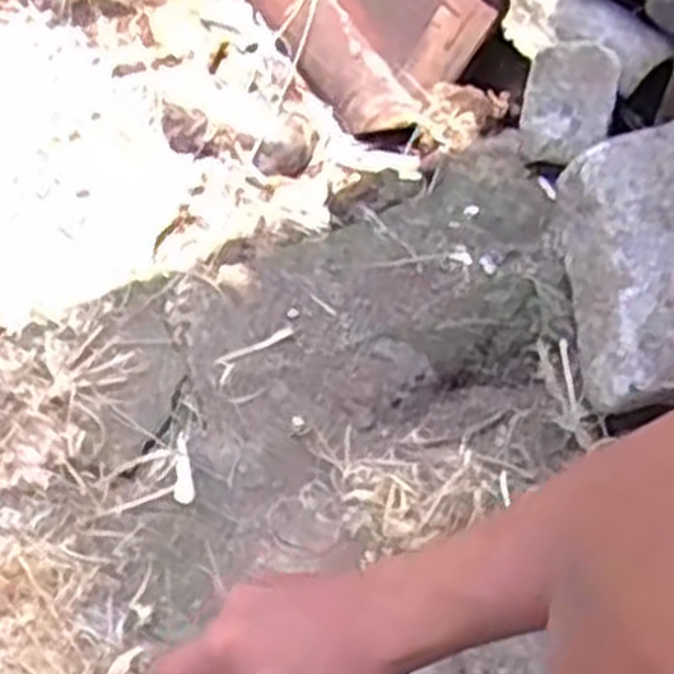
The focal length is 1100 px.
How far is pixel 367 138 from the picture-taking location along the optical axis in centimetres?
108.5

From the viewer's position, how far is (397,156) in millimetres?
1051

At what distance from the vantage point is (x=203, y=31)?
45.59 inches

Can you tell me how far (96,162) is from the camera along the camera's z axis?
1039 millimetres

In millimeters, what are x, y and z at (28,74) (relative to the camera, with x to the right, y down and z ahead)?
(-312, -265, 1090)

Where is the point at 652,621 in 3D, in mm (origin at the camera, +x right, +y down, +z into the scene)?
(61, 56, 220)

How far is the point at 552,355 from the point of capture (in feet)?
2.751

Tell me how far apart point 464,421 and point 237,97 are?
17.89 inches

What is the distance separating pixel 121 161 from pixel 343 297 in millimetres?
291

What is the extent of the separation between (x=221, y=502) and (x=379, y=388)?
0.147 meters

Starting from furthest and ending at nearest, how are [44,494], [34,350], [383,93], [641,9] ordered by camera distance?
[383,93], [641,9], [34,350], [44,494]

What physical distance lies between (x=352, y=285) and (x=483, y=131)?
223 mm

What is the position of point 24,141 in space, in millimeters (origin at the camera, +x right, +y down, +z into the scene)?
(-301, -189, 1044)

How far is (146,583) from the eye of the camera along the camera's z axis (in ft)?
2.436

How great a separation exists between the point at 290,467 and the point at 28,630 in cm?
21.7

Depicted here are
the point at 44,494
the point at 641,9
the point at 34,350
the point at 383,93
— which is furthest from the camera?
the point at 383,93

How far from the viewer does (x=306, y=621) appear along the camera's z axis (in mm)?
555

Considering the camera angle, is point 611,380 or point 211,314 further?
point 211,314

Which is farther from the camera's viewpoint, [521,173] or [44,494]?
[521,173]

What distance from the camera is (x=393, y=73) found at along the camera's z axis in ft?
3.523

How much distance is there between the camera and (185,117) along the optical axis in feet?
3.483

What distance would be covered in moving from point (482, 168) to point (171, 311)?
313 mm

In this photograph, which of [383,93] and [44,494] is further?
[383,93]
